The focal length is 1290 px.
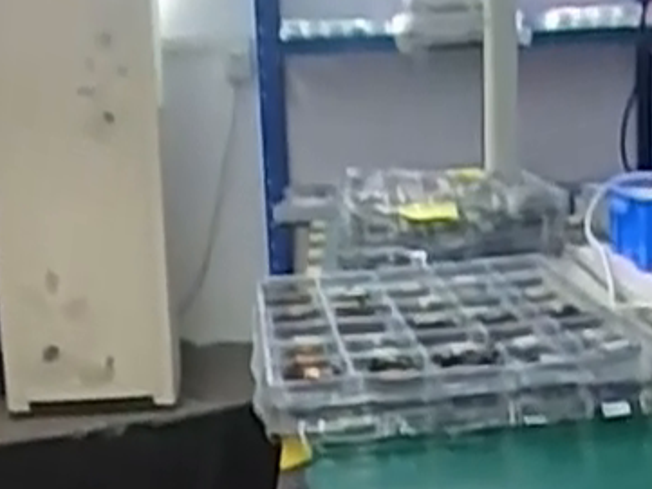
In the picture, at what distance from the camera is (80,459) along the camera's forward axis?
57.46 inches

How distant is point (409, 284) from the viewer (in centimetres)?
124.3

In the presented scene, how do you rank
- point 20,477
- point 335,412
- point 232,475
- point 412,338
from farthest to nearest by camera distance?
point 20,477 → point 232,475 → point 412,338 → point 335,412

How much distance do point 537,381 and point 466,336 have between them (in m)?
0.148

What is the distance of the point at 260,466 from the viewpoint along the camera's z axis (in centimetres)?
132.9

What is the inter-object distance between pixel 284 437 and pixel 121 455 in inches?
21.76

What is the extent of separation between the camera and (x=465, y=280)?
123.8 centimetres

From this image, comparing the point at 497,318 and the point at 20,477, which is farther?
the point at 20,477

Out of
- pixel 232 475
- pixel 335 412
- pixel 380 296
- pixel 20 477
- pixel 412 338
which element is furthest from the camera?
pixel 20 477

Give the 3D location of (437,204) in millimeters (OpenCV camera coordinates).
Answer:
(144, -51, 1652)

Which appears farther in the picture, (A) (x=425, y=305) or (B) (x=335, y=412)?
(A) (x=425, y=305)

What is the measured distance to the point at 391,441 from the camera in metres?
0.912

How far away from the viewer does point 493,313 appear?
1.162 metres

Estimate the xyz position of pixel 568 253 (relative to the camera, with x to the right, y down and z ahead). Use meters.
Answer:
(0.308, 0.011, 1.628)

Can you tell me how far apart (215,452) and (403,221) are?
0.432 m

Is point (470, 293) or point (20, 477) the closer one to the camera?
point (470, 293)

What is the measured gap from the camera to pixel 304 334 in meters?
1.095

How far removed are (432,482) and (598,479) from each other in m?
0.118

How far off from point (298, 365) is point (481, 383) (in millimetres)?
139

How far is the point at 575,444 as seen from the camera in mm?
921

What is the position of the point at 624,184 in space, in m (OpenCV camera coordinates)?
(0.347, -0.070, 1.486)

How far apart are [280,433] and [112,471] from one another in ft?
1.850

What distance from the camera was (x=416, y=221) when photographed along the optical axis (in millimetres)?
1627
